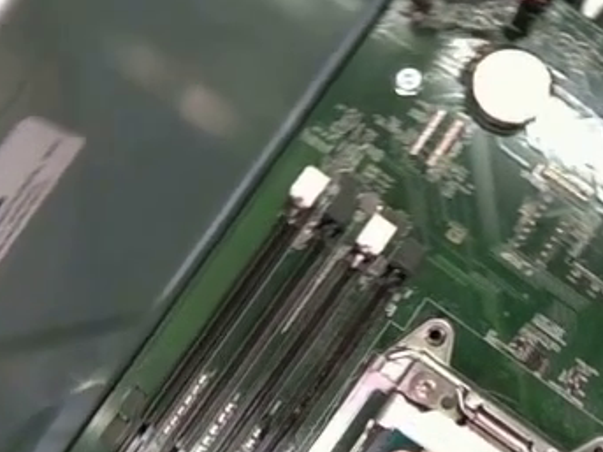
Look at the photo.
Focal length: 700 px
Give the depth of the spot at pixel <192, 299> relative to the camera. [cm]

19.2

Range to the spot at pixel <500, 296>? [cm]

18.7

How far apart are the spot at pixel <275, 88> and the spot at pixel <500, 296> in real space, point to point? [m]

0.083

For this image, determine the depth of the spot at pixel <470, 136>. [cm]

19.0

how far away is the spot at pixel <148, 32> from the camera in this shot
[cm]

9.0

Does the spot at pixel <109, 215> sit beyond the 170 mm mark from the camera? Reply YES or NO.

NO.

